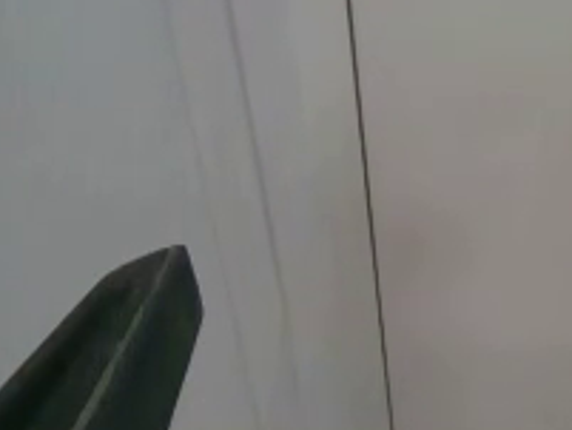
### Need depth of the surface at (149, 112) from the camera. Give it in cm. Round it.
Around 32cm

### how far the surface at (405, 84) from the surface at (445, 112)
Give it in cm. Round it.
Around 3cm

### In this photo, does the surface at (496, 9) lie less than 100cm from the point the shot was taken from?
Yes

